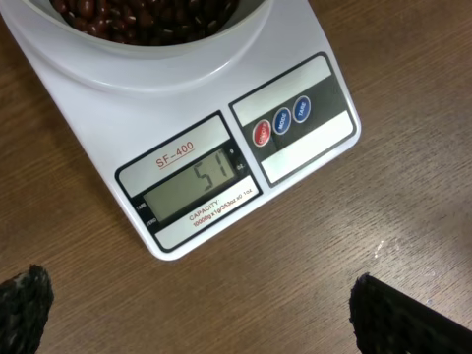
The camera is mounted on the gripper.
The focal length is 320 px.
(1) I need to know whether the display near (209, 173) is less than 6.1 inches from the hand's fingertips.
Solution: yes
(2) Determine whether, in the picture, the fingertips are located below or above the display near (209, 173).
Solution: below
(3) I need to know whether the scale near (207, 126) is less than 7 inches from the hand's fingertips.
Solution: yes
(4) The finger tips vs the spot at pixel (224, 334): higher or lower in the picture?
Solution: higher
